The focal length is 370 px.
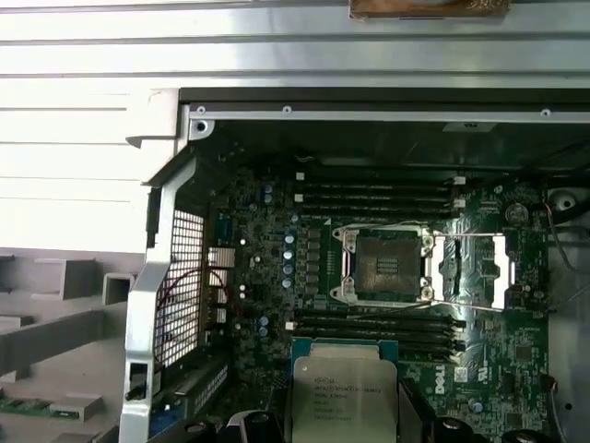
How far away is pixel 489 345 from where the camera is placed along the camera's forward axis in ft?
1.072

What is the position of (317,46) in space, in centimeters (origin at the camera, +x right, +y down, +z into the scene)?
(2.4, -18.7, 37.9)

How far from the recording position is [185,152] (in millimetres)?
217

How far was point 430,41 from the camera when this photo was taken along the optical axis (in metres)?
0.369

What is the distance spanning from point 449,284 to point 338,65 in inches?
9.60

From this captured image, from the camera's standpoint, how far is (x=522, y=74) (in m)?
0.359

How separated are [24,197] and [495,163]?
1.572ft

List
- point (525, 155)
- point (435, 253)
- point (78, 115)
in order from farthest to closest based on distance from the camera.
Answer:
point (78, 115) > point (435, 253) > point (525, 155)

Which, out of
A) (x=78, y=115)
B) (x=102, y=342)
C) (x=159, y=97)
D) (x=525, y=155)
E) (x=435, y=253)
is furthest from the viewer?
(x=78, y=115)

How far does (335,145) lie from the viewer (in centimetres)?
27.4

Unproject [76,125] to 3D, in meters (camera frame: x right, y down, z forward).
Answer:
(-0.243, -0.111, 0.401)

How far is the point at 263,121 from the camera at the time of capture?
0.212m

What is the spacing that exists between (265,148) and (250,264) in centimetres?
11.4

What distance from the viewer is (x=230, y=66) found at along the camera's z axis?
38.7 cm

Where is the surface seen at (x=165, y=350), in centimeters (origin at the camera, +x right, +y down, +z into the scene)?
(-9.0, 8.6, 25.1)

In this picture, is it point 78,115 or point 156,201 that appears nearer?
point 156,201

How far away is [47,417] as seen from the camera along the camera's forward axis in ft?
1.185

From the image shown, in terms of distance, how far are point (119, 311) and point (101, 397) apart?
88 mm

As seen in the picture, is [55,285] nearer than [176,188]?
No

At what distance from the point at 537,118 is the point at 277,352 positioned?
273 mm

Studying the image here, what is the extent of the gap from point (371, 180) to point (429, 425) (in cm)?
26.2

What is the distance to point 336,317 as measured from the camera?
0.338 metres

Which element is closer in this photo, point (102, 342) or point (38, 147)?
point (102, 342)
